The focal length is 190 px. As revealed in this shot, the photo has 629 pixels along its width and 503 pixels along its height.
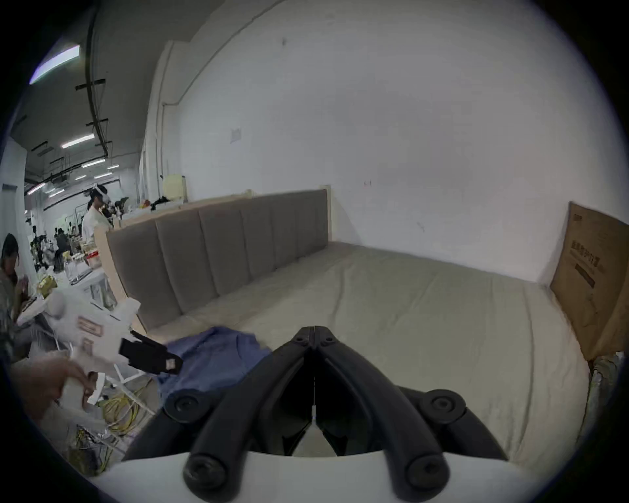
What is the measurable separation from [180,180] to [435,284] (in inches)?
149.52

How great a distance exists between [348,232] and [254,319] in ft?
2.768

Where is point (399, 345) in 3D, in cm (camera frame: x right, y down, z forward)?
(22.0, 24.3, 40.9)

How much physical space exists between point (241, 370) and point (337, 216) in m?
1.050

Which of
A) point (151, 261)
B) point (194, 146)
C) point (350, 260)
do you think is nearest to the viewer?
point (151, 261)

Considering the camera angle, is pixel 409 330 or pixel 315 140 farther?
pixel 315 140

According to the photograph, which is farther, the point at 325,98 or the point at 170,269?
the point at 325,98

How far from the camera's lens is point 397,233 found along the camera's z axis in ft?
3.288

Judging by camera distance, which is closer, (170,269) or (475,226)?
(170,269)

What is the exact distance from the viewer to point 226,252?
66.0cm

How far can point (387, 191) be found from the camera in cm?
95.9

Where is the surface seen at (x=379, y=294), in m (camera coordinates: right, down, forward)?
(0.235, 0.156, 0.636)

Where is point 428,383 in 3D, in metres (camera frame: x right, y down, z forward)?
(0.249, 0.289, 0.288)

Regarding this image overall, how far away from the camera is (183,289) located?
0.539m

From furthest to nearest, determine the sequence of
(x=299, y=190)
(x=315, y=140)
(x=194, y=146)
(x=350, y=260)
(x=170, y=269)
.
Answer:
(x=194, y=146) → (x=299, y=190) → (x=315, y=140) → (x=350, y=260) → (x=170, y=269)

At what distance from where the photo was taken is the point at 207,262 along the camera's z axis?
600mm

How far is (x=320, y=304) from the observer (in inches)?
24.05

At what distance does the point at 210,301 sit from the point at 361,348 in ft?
1.858

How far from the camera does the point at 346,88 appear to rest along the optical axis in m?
0.849

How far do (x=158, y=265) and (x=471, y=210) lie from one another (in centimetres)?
133.5

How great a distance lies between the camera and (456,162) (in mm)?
672

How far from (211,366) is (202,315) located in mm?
271

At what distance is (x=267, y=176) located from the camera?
1480mm
